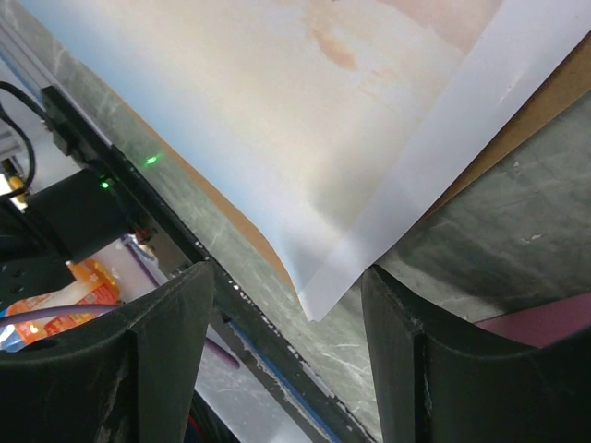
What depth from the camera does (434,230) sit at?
136mm

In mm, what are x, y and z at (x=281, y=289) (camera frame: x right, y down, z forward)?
(-9, 42, 247)

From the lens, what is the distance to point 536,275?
118mm

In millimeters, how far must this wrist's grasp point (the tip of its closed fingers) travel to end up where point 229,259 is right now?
135

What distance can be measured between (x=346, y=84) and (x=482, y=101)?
4.2cm

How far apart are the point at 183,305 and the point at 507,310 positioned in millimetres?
105

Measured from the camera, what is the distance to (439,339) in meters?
0.07

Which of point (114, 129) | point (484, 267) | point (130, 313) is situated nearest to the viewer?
point (130, 313)

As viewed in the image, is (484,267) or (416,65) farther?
(484,267)

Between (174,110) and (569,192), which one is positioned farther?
(174,110)

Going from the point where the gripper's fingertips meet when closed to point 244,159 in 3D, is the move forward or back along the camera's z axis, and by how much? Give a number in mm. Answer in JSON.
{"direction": "forward", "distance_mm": 36}

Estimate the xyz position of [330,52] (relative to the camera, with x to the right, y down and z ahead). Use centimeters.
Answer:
(1.1, -5.2, 12.1)

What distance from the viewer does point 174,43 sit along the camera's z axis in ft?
0.57

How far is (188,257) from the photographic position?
30.4 centimetres

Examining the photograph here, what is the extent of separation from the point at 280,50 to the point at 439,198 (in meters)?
0.07

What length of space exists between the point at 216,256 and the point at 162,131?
3.89 inches

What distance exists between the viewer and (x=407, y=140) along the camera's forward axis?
119mm

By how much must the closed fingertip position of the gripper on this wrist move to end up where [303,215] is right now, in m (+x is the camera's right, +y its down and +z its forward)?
(0.006, -0.021, 0.026)

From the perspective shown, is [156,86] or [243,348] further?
[243,348]

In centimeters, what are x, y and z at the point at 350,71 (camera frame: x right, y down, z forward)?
(1.7, -4.5, 12.0)

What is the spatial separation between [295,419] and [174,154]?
27.3cm

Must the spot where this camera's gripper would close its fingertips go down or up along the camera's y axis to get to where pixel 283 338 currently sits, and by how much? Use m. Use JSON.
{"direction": "down", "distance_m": 0.066}

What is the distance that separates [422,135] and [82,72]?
0.25m

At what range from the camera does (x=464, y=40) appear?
0.306 feet

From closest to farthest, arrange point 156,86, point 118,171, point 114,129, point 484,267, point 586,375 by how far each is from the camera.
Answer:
point 586,375 < point 484,267 < point 156,86 < point 114,129 < point 118,171

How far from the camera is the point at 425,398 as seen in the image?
72mm

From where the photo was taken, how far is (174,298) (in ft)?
0.34
